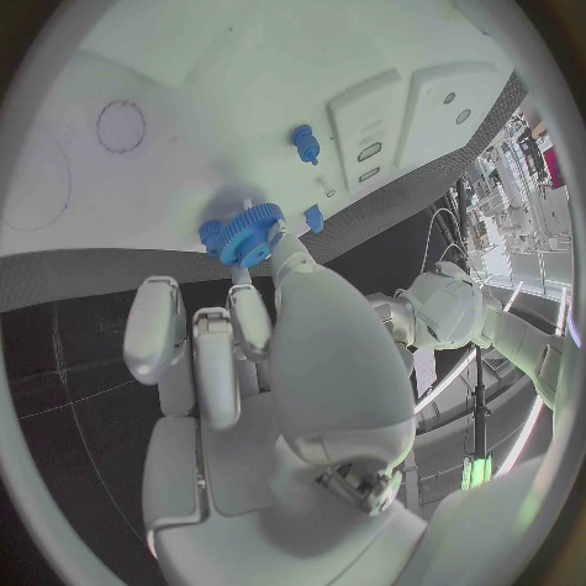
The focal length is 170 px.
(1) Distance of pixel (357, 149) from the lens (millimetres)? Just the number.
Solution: 112
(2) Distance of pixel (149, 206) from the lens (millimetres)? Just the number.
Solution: 80
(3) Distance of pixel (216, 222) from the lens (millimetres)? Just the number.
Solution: 133
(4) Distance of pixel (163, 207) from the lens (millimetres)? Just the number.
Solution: 88
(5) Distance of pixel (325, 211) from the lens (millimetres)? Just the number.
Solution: 225
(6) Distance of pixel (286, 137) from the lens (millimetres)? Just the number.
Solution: 90
